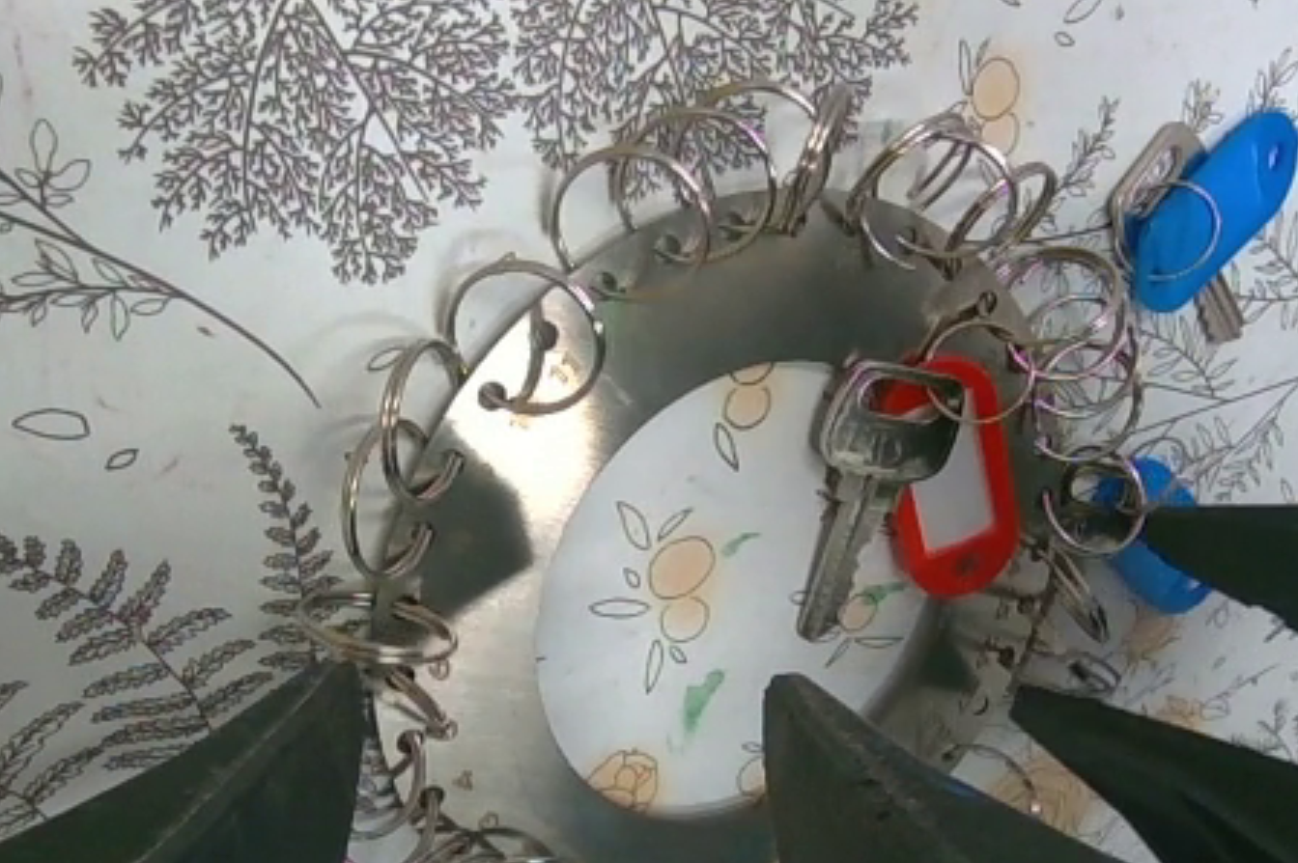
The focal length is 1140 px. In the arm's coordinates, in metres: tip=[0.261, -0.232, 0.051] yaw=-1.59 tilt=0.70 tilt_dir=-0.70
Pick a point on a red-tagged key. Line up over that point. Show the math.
Red-tagged key: at (954, 519)
Spot straight below the gripper: (461, 609)
Offset right in the image ≈ 0.095 m
Offset up in the image ≈ 0.003 m
Image right, in the arm's axes = (cos(yaw), sin(yaw)) = (cos(-1.59), sin(-1.59)) = (-0.019, -1.000)
Image up, in the arm's axes = (-sin(yaw), cos(yaw)) = (1.000, -0.019)
Move = offset right × image right + offset up × image up = 0.095 × (-0.019, -1.000) + 0.003 × (1.000, -0.019) = (0.001, -0.095) m
Target = tip + move = (0.261, -0.232) + (0.001, -0.095) = (0.262, -0.327) m
Length of the move = √(0.001² + (-0.095)²) = 0.095 m
Lined up before the move (within 0.02 m)? 0.095 ≥ 0.02, so no
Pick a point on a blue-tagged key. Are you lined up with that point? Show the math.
Blue-tagged key: at (1224, 198)
Spot straight below the gripper: (461, 609)
Offset right in the image ≈ 0.152 m
Offset up in the image ≈ 0.059 m
Image right, in the arm's axes = (cos(yaw), sin(yaw)) = (cos(-1.59), sin(-1.59)) = (-0.019, -1.000)
Image up, in the arm's axes = (-sin(yaw), cos(yaw)) = (1.000, -0.019)
Move = offset right × image right + offset up × image up = 0.152 × (-0.019, -1.000) + 0.059 × (1.000, -0.019) = (0.056, -0.153) m
Target = tip + move = (0.261, -0.232) + (0.056, -0.153) = (0.317, -0.385) m
Length of the move = √(0.056² + (-0.153)²) = 0.163 m
Lined up (within 0.02 m)? 0.163 ≥ 0.02, so no
